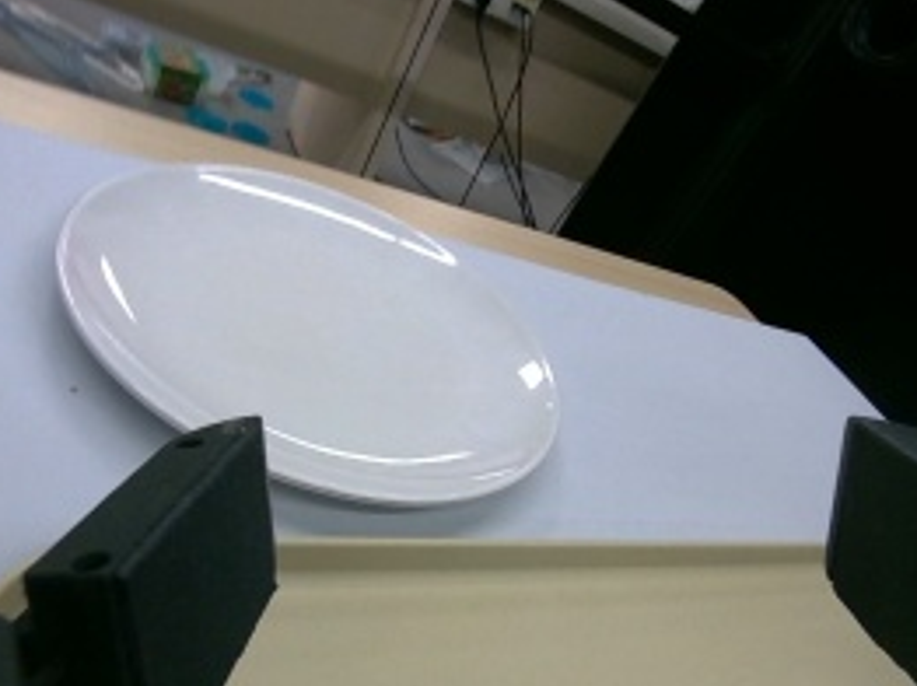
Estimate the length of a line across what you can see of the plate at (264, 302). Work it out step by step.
Physical size ≈ 19.8 cm
Edges: (68, 214), (544, 452)
Size in pixels = √((544 − 68)² + (452 − 214)²) = 532 px
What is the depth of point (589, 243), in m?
1.46
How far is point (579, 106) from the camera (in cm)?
155.7
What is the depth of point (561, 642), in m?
0.26
